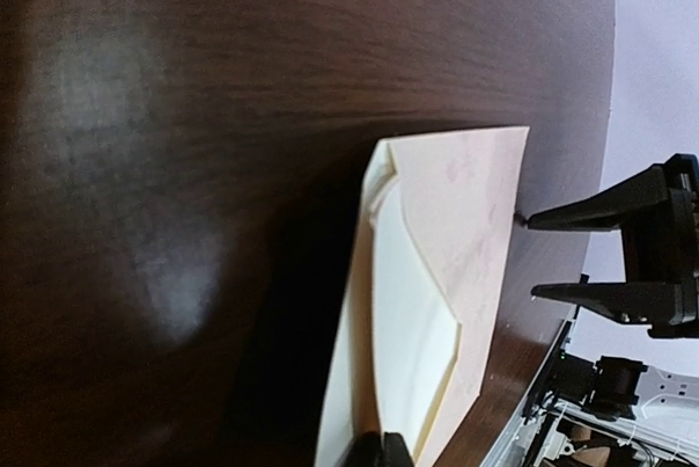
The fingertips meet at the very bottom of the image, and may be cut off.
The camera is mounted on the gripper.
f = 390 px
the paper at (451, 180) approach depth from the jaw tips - 5.3 cm.
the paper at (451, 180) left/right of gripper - Right.
